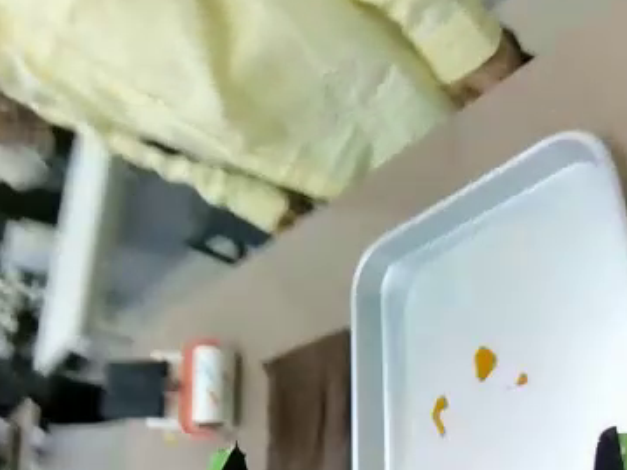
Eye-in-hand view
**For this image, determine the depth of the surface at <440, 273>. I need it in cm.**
55.0 cm.

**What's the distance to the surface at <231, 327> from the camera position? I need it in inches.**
34.4 in.

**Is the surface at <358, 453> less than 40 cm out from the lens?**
Nope.

